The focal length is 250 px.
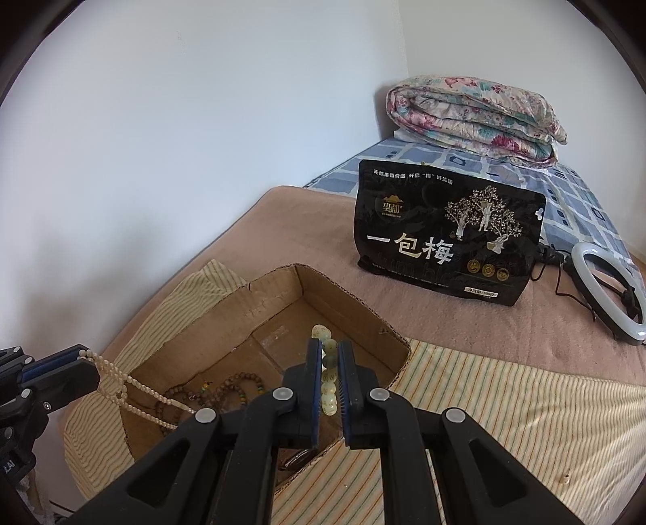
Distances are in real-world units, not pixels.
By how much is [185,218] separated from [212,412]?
43.3cm

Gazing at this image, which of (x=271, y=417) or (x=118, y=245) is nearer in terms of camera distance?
(x=271, y=417)

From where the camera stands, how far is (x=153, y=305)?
1.150 feet

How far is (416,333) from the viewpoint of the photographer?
0.267m

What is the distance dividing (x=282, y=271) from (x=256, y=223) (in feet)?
0.801

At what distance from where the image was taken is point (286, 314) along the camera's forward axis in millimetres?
296

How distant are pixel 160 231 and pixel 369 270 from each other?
36.3 centimetres

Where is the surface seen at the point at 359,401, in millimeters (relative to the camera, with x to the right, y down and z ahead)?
(11, 40, 75)

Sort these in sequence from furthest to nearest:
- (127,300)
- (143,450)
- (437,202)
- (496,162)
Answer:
(496,162), (127,300), (437,202), (143,450)

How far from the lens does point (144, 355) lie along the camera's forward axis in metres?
0.279

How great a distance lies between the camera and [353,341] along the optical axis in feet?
0.867

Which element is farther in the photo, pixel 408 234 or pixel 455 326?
pixel 408 234

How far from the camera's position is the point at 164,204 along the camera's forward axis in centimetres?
35.5

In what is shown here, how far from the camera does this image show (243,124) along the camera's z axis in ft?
1.385

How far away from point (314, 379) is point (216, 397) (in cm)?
20.0

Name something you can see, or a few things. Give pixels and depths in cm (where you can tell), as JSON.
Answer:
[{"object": "pale green bead bracelet", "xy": [328, 376]}, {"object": "open cardboard box", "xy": [275, 294], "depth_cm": 28.5}, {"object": "white ring light", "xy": [605, 294]}, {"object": "black snack bag", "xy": [443, 234], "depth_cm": 27.0}]

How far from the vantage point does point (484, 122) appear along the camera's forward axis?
64.1 centimetres

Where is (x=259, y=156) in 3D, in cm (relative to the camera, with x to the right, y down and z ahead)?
(-14.6, -27.6, 49.2)
